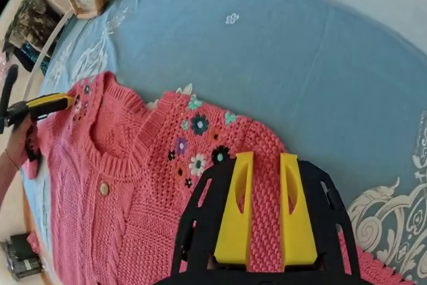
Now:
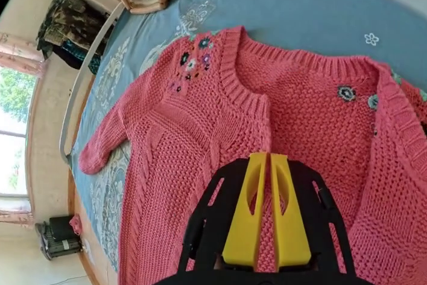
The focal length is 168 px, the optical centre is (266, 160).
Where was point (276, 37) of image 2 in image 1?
[157, 32]
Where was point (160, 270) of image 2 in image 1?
[77, 240]
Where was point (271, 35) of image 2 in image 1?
[154, 32]
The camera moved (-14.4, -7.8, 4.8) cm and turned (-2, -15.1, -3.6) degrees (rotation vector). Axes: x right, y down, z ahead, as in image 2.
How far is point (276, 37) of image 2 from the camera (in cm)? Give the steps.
In image 1: (157, 32)
Lens distortion: too large to triangulate
Estimated depth ≈ 21.5 cm
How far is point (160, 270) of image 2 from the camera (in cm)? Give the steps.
In image 1: (77, 240)
Lens distortion: too large to triangulate
Estimated depth ≈ 25.2 cm
